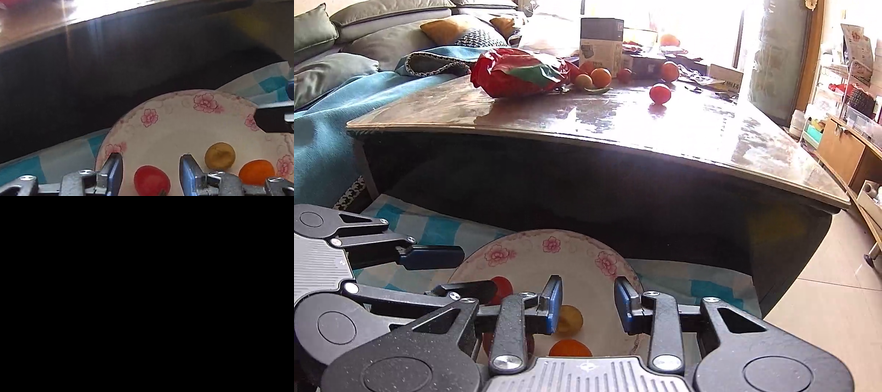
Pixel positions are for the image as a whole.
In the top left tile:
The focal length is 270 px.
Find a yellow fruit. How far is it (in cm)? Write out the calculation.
Pixel: (218, 155)
Endpoints: (204, 156), (235, 156)
Size in the image = 235 - 204 = 31 px
Actual size ~ 2.8 cm
Distance from the camera = focal length * actual size / size in the image = 270 * 2.8 / 31 = 24.4 cm
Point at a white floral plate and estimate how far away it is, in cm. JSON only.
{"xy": [173, 114], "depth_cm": 27.9}
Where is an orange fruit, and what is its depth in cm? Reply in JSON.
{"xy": [256, 170], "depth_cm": 20.0}
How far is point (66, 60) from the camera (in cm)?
21.7
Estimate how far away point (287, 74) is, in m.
0.337
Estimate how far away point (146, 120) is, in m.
0.273
